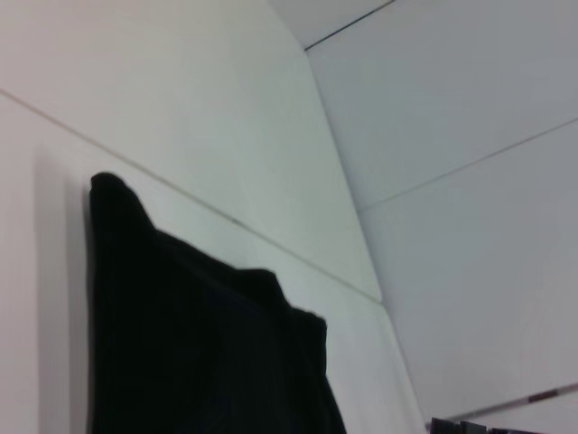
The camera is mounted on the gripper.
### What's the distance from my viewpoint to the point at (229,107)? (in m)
~0.641 m

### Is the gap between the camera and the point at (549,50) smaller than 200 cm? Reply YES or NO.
YES

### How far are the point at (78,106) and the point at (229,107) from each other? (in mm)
~274 mm

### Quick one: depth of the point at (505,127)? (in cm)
~91.1 cm

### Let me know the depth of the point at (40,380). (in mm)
~270 mm

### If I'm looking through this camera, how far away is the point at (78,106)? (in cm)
~38.4 cm

